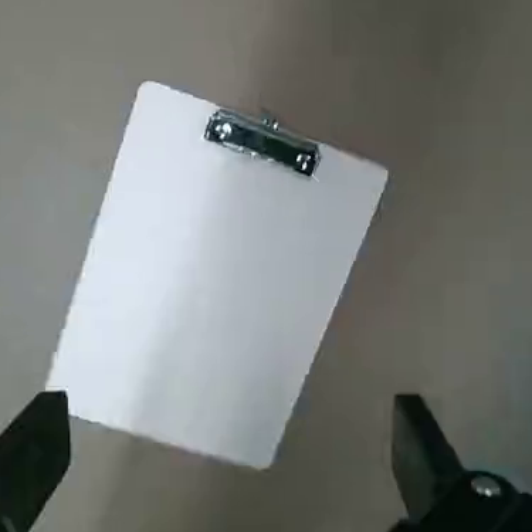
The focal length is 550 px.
distance from fingertips to the paper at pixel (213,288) = 33 centimetres
